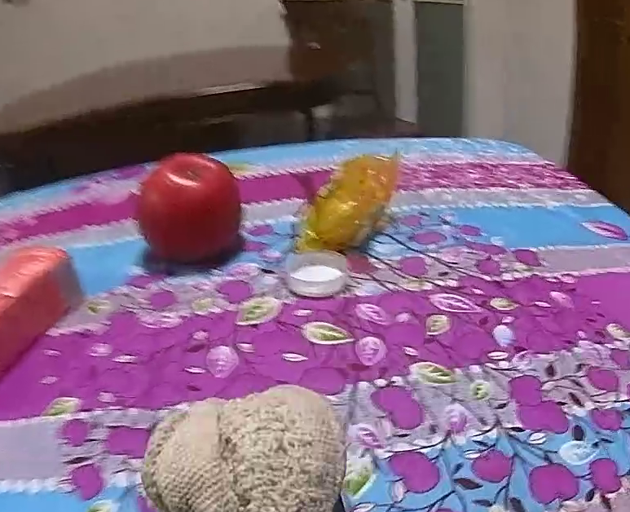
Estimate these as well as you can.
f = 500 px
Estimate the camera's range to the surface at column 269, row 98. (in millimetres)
999 mm
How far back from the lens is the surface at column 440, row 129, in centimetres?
243.4 cm
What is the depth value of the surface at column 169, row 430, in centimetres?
9.1 cm
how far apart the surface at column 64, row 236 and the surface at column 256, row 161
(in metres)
0.221 m
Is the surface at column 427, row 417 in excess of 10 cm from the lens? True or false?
true
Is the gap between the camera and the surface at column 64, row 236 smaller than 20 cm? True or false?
false
